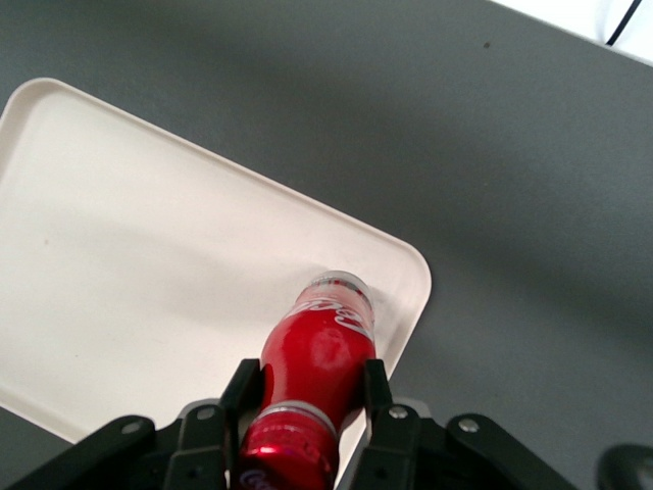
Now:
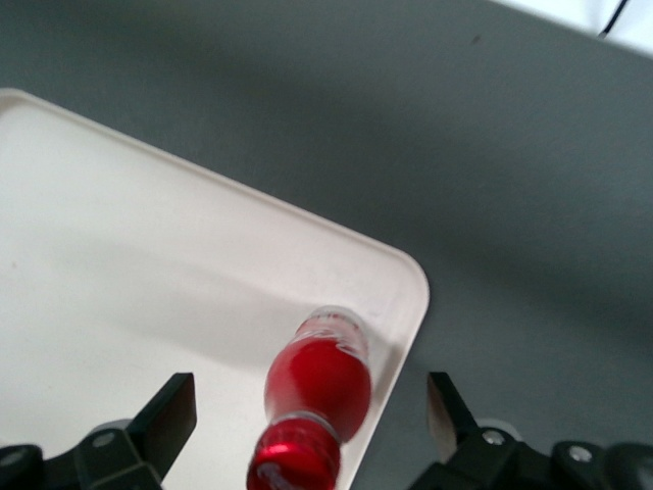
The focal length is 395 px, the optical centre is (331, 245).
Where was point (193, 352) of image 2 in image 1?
[209, 329]
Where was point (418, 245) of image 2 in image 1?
[423, 238]
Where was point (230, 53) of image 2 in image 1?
[253, 50]
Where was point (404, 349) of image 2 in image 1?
[406, 335]
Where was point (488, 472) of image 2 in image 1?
on the gripper
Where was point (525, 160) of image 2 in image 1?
[528, 162]
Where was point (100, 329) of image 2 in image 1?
[124, 304]
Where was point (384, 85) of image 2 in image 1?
[397, 85]
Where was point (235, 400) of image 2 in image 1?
hidden
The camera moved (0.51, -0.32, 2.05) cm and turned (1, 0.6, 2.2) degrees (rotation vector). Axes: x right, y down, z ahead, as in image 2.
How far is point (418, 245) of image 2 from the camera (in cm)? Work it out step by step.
In image 1: (423, 238)
Lens distortion: small
With the camera's turn undone = (423, 238) rotated by (-1, -0.6, -2.2) degrees = (418, 241)
Shift in y = 241 - 245 = -4 px, too small to triangulate
Estimated depth ~ 29.5 cm
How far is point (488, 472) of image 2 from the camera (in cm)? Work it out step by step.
In image 1: it moves with the camera, so can't triangulate
Estimated depth ~ 8.2 cm
